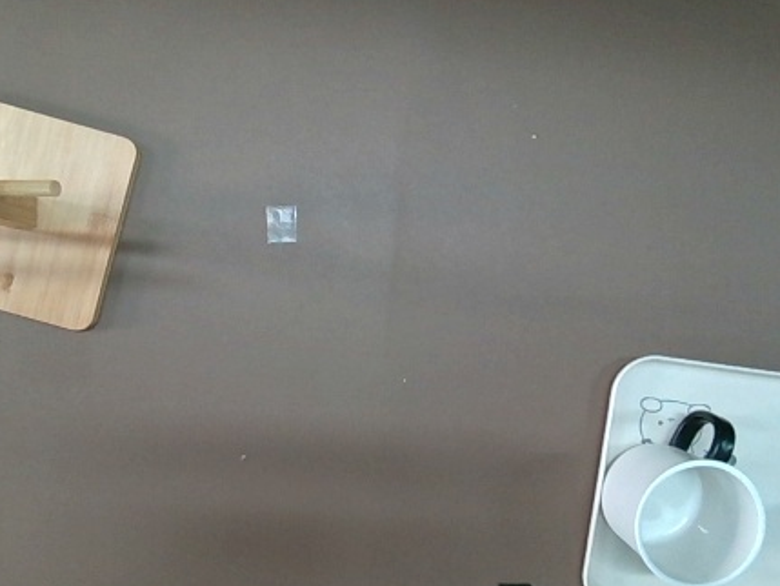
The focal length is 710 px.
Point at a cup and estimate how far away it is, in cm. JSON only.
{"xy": [690, 512], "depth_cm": 58.2}
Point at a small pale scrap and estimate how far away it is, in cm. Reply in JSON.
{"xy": [282, 215], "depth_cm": 57.3}
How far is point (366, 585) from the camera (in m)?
0.588
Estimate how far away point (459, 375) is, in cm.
58.0
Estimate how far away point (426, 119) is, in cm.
56.9
